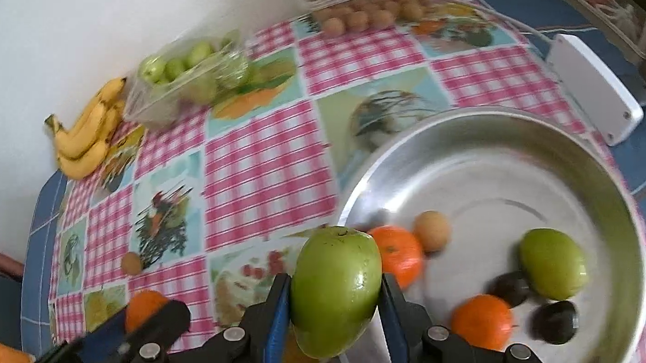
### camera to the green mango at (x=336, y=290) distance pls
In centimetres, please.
9.7

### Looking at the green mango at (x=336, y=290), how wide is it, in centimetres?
3.4

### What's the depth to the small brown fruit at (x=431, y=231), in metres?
0.165

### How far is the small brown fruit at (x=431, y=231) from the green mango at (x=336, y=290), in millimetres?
92

